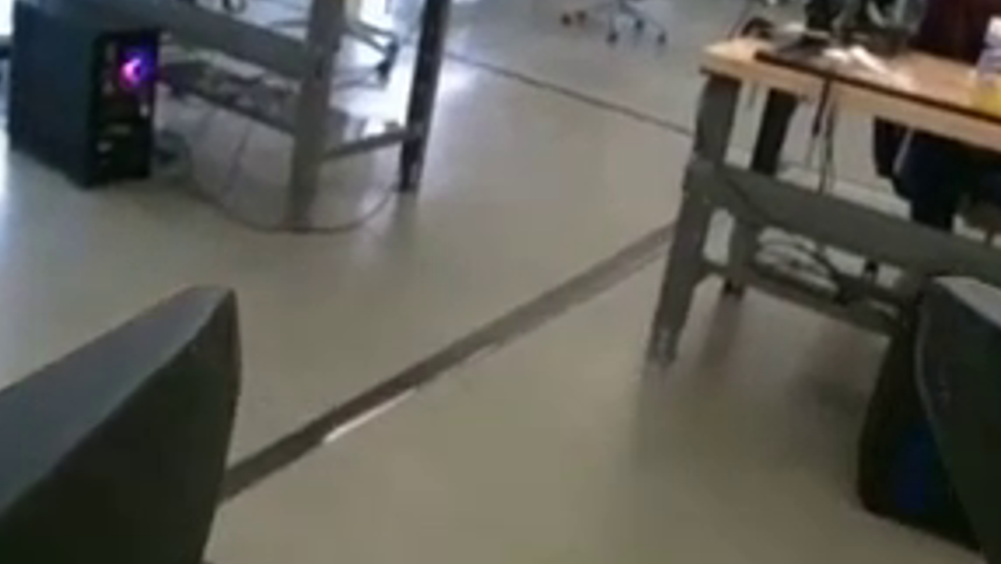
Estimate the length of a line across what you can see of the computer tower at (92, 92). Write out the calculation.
Physical size: about 46.0 cm
Opposite edges: (13, 87), (156, 96)
Apparent size = sqrt((156 - 13)^2 + (96 - 87)^2) = 143 px
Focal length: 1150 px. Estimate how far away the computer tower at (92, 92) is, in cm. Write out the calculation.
Depth = focal length * physical size / apparent size = 1150 * 46.0 / 143 = 369.9 cm
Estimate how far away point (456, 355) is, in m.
2.956
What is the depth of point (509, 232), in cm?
377.9
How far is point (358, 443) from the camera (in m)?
2.508
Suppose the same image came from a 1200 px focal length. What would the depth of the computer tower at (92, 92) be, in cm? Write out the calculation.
Depth = focal length * physical size / apparent size = 1200 * 46.0 / 143 = 386.0 cm
